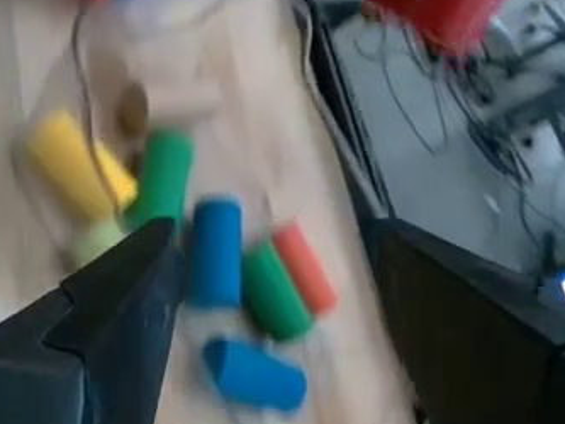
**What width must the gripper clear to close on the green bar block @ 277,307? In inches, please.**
1.2 in.

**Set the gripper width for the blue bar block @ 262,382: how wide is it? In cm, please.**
3.0 cm.

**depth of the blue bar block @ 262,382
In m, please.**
0.313 m.

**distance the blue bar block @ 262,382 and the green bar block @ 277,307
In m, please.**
0.044 m.

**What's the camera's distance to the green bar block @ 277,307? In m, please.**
0.335 m.

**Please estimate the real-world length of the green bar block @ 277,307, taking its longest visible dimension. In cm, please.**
5.8 cm.

